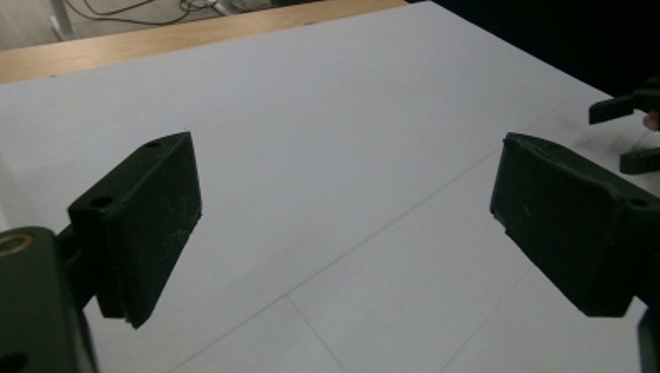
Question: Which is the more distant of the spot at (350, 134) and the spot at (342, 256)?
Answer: The spot at (350, 134)

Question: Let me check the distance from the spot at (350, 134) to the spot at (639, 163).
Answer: Roughly 261 mm

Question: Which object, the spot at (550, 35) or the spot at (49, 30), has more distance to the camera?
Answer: The spot at (49, 30)

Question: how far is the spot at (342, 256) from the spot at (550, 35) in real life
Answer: Roughly 799 mm

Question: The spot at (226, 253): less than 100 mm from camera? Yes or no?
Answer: No

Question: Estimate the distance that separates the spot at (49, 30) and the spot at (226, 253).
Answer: Roughly 1905 mm

